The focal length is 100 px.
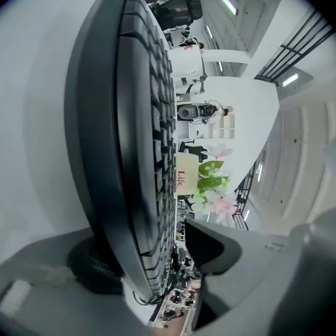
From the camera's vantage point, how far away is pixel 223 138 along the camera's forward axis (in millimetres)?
2627

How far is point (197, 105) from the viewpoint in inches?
74.38

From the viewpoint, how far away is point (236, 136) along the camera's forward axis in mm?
2509

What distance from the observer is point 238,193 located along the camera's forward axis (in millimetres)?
4202

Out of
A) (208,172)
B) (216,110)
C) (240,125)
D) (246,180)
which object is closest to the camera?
(208,172)

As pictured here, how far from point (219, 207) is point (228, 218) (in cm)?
497.8

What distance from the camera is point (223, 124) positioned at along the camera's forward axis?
2477 mm

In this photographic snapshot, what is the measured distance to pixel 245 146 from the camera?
252.2 centimetres

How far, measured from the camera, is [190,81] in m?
1.687

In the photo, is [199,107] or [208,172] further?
[199,107]

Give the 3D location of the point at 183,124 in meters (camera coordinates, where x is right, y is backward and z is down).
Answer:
(0.485, -2.886, -1.319)

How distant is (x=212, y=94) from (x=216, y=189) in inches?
124.42

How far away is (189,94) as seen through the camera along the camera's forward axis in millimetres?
2380

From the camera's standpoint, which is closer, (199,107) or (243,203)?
(199,107)

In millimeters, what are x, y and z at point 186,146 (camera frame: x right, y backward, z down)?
(530, -2864, -619)

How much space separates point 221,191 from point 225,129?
9.716ft

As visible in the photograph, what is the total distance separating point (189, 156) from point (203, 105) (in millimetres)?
2179
